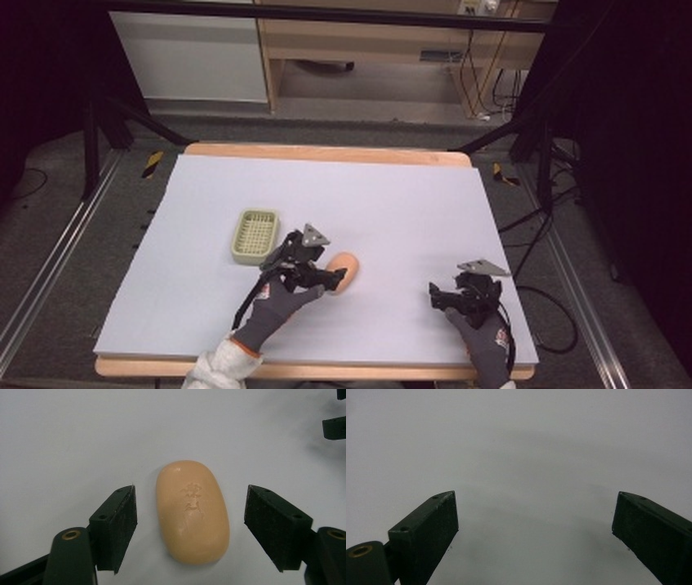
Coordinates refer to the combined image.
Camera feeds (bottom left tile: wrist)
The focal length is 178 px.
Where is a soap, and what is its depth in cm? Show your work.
Position in the image: (193, 511)
Opposite edges: (182, 460), (201, 563)
Span in the image = sqrt((201 - 182)^2 + (563 - 460)^2) = 105 px
Actual span: about 8.9 cm
Depth = focal length * actual span / span in the image = 178 * 8.9 / 105 = 15.1 cm
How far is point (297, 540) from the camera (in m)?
0.067
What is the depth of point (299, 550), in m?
0.068
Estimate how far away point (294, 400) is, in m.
0.254
